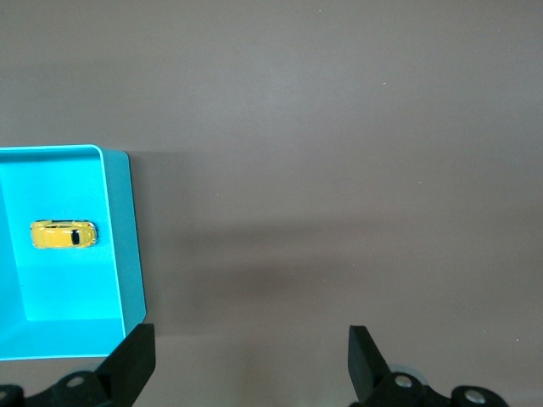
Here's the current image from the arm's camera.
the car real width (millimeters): 46
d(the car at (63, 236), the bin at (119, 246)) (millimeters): 119
